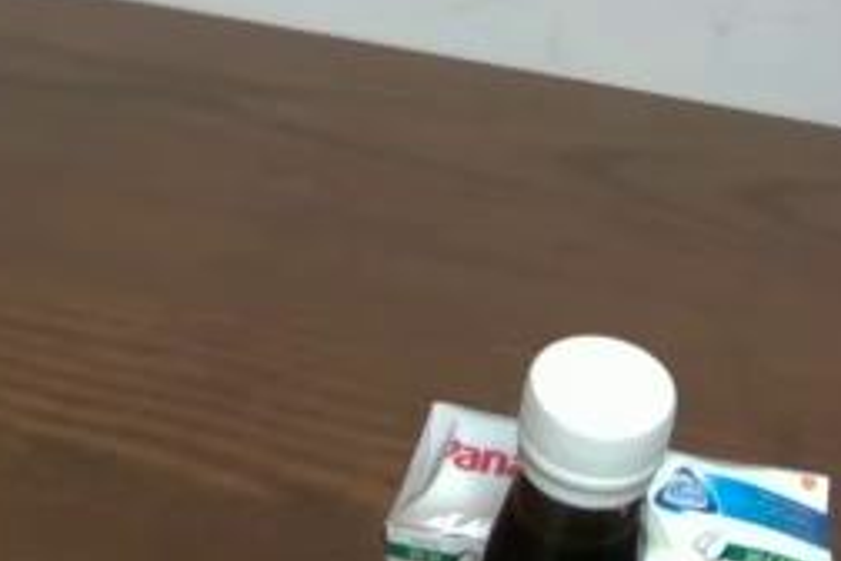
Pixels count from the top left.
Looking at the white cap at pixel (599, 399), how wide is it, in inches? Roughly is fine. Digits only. 1
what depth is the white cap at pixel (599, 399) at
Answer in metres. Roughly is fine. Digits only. 0.21
